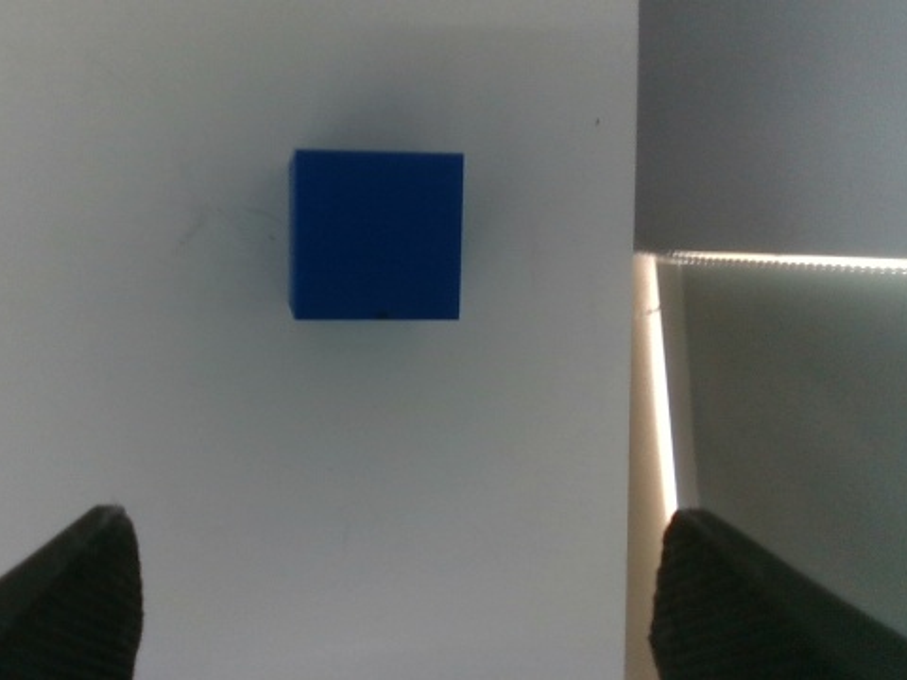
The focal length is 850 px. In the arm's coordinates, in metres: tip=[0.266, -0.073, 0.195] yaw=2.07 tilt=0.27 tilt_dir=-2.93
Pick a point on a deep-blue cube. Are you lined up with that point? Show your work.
Deep-blue cube: at (378, 199)
Going straight down, the gripper lands at: (334, 378)
Gap right in the image ≈ 0.010 m
Gap up in the image ≈ 0.060 m
Image right, in the arm's axes = (cos(yaw), sin(yaw)) = (cos(2.07), sin(2.07)) = (-0.479, 0.878)
Image up, in the arm's axes = (-sin(yaw), cos(yaw)) = (-0.878, -0.479)
Move = gap right × image right + gap up × image up = 0.010 × (-0.479, 0.878) + 0.060 × (-0.878, -0.479) = (-0.057, -0.020) m
Target = tip + move = (0.266, -0.073) + (-0.057, -0.020) = (0.209, -0.093) m
Length of the move = √((-0.057)² + (-0.020)²) = 0.060 m
Lined up (within 0.02 m)? 0.060 ≥ 0.02, so no
